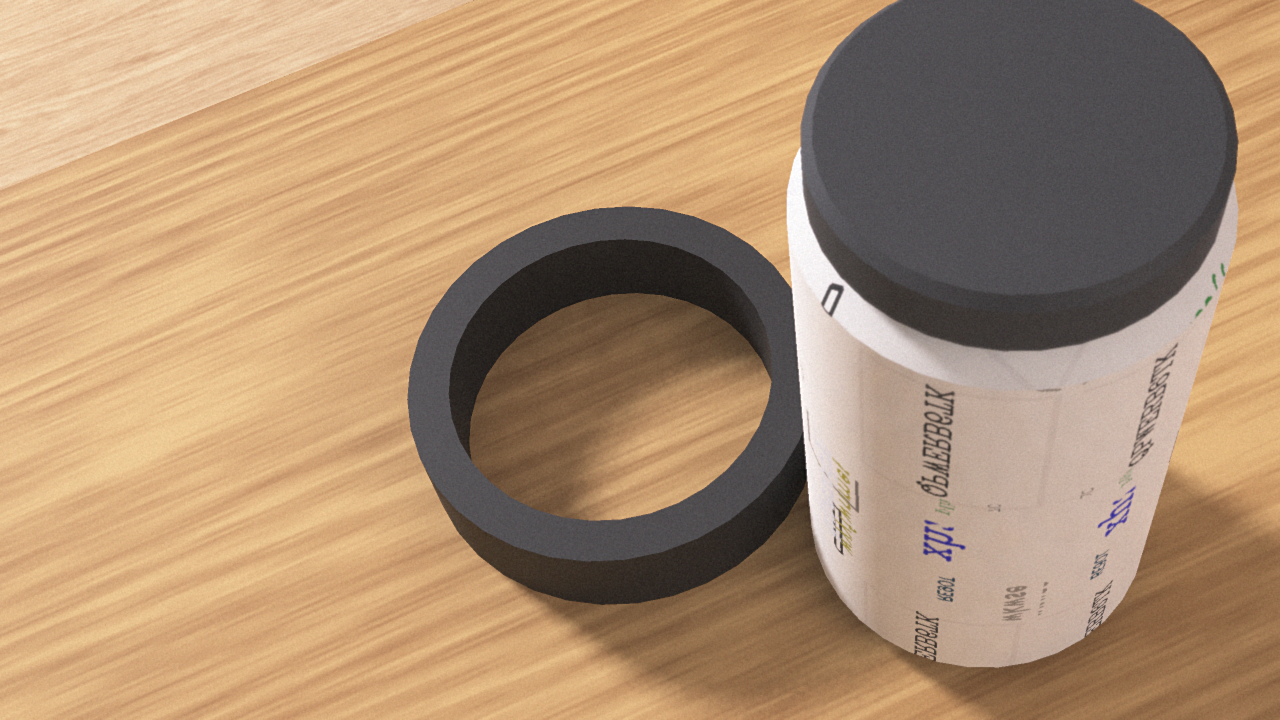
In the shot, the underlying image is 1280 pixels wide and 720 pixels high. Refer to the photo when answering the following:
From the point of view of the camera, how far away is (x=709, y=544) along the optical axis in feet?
1.27

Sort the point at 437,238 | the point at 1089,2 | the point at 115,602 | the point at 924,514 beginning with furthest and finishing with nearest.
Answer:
the point at 437,238
the point at 115,602
the point at 924,514
the point at 1089,2

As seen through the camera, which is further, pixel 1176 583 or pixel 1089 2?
pixel 1176 583

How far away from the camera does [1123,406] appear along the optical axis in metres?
0.29

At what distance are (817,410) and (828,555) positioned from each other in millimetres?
63

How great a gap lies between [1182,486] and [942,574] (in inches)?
3.53

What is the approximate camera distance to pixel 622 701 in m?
0.39

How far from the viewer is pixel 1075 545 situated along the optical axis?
32.9cm

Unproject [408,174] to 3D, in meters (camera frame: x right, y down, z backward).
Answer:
(-0.063, -0.051, -0.474)

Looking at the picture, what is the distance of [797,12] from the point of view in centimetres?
48.7

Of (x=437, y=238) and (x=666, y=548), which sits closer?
(x=666, y=548)

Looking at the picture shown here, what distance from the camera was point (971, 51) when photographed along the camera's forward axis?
0.29 m

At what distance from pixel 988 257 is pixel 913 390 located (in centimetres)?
3.0

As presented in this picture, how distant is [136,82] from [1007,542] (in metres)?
1.59

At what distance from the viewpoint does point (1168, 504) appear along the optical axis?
0.40 meters

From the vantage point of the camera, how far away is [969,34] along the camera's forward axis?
0.29 meters

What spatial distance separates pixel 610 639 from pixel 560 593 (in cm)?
1.6

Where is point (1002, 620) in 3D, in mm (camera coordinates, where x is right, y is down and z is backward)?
(74, 53, -354)

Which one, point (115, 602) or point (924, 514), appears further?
point (115, 602)

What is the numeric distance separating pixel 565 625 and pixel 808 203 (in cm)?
15.2

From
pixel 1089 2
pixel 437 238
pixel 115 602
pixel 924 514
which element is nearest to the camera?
pixel 1089 2

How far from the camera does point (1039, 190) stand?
0.27 m

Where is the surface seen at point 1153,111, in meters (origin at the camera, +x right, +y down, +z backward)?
(0.081, -0.039, -0.275)
